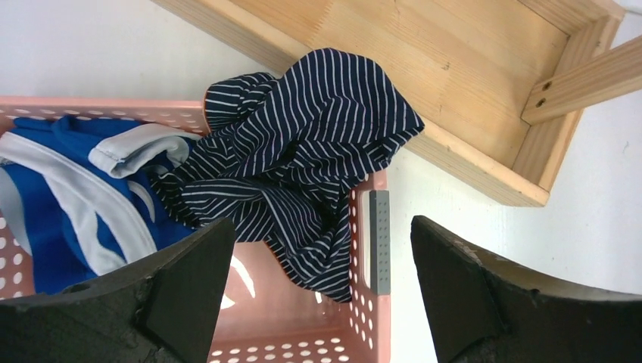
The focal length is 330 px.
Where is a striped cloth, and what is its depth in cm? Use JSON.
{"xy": [313, 128], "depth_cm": 23.4}
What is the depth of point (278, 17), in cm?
32.1
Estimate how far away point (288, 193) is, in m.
0.252
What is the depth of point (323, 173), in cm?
24.6
